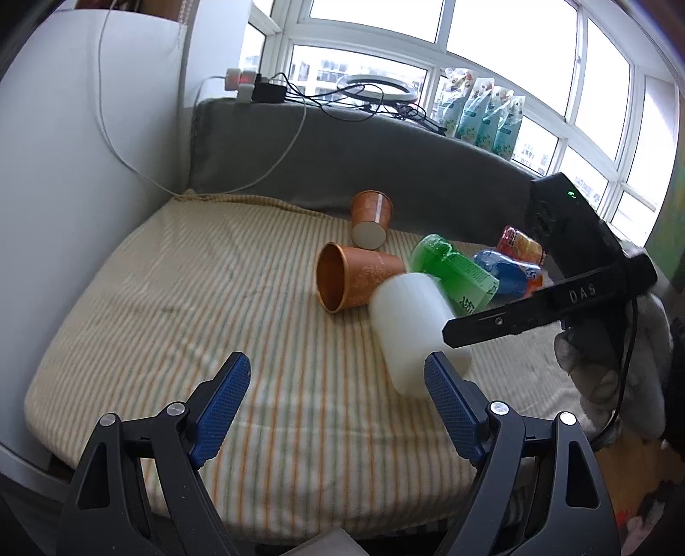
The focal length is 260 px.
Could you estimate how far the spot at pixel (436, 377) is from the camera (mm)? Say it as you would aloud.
One hundred two millimetres.
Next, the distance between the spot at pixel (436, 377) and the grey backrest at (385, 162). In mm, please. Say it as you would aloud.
Four hundred fifty-four millimetres.
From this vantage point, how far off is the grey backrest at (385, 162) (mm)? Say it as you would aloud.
Four hundred sixty-two millimetres.
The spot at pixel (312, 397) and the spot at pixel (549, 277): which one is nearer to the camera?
The spot at pixel (312, 397).
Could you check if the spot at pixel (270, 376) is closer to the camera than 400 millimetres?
Yes.
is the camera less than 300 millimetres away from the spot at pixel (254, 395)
Yes.
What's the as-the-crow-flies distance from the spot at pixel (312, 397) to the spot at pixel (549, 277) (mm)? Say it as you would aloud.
Five hundred seventy-six millimetres.
